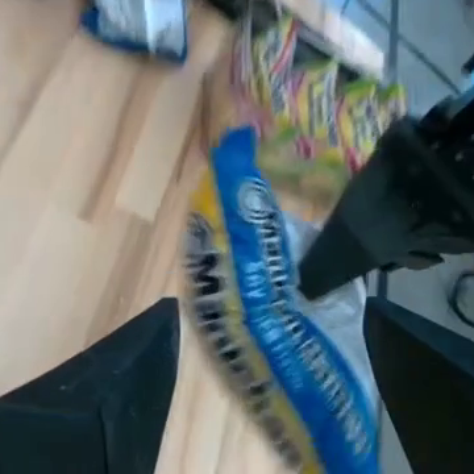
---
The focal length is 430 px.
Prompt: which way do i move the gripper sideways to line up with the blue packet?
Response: left

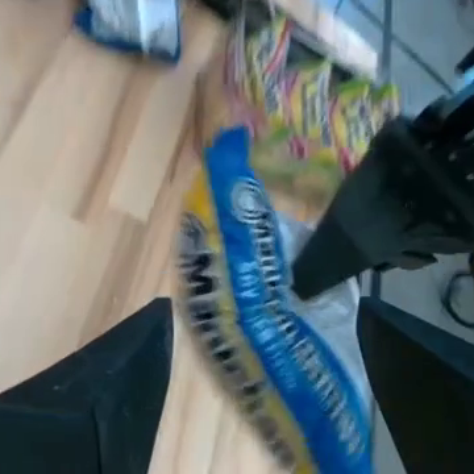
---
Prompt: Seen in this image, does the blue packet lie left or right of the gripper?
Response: left

